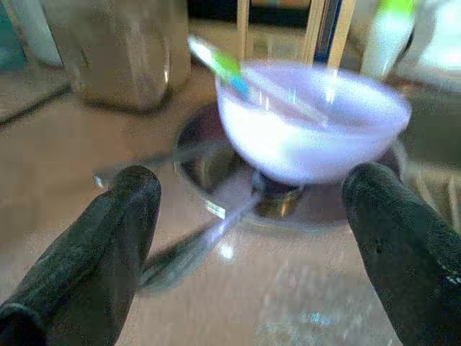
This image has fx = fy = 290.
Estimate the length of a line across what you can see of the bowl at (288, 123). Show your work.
Physical span ≈ 12.6 cm
Endpoints: (222, 123), (408, 123)
Apparent span = 408 - 222 = 186 px
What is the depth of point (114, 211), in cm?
7.1
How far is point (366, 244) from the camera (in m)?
0.084
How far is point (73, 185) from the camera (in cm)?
22.8
